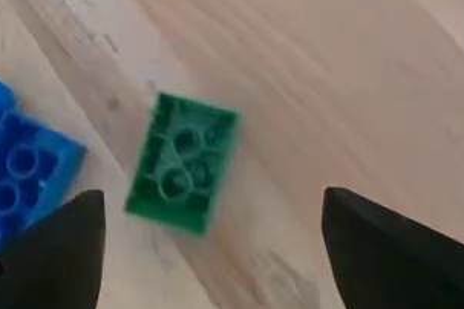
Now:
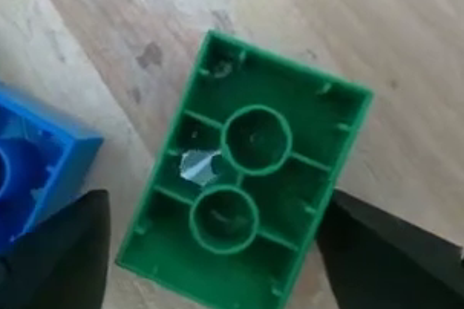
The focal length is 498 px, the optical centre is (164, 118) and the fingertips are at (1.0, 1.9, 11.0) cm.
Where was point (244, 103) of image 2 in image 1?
[179, 125]
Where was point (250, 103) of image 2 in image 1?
[182, 125]
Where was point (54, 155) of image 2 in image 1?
[61, 154]
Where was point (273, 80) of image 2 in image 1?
[193, 113]
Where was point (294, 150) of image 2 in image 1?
[205, 145]
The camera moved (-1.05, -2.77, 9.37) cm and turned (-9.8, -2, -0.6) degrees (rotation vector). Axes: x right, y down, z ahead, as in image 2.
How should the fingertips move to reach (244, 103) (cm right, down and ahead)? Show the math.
Match in image 1: (179, 125)
Lens distortion: small
Without the rotation = (179, 125) rotated by (9.8, 2, 0.6) degrees = (197, 39)
Disparity in y = 39 - 103 = -64 px
Pixels from centre = 39 - 118 = -79 px
Depth = (focal length * move down - pixels from centre * move ahead) / disparity = (498 * (-2.77) - (-79) * 9.37) / (-64) = (-1379.46 - (-740.23)) / (-64) = -639.23 / (-64) = 10.0 cm
Right of the camera = (x - centre x) * depth / focal length = (244 - 164) * 10.0 / 498 = 1.6 cm
Down from the camera = (y - centre y) * depth / focal length = (103 - 118) * 10.0 / 498 = -0.3 cm
From the fingertips = (right, down, depth) - fingertips = (1.6, -0.3, 10.0) - (1.0, 1.9, 11.0) = (0.6, -2.2, -1.0) cm
Between the fingers? no
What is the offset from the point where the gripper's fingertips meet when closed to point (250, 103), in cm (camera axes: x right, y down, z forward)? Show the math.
Match in image 1: (182, 125)
Lens distortion: small
Without the rotation = (182, 125) rotated by (9.8, 2, 0.6) degrees = (200, 39)
Disparity in y = 39 - 103 = -64 px
Pixels from centre = 39 - 118 = -79 px
Depth = (focal length * move down - pixels from centre * move ahead) / disparity = (498 * (-2.77) - (-79) * 9.37) / (-64) = (-1379.46 - (-740.23)) / (-64) = -639.23 / (-64) = 10.0 cm
Right of the camera = (x - centre x) * depth / focal length = (250 - 164) * 10.0 / 498 = 1.7 cm
Down from the camera = (y - centre y) * depth / focal length = (103 - 118) * 10.0 / 498 = -0.3 cm
From the fingertips = (right, down, depth) - fingertips = (1.7, -0.3, 10.0) - (1.0, 1.9, 11.0) = (0.7, -2.2, -1.0) cm
Between the fingers? no
